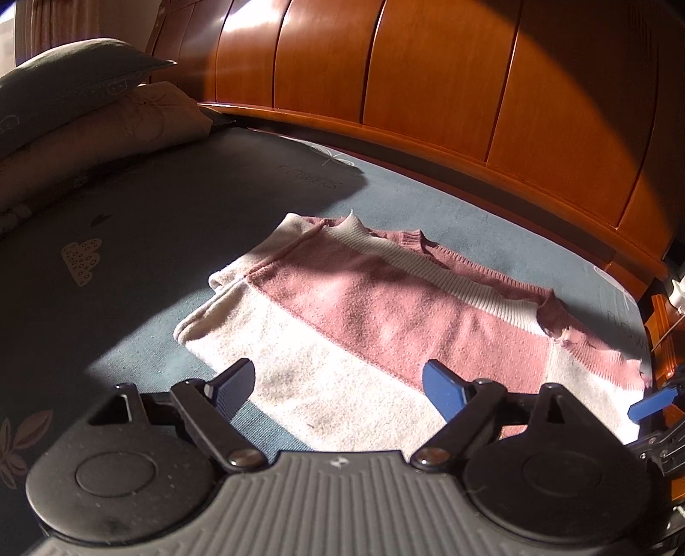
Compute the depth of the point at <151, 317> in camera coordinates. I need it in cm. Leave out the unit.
28.5

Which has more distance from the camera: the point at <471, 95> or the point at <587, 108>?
point at <471, 95>

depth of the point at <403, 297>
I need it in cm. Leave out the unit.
30.7

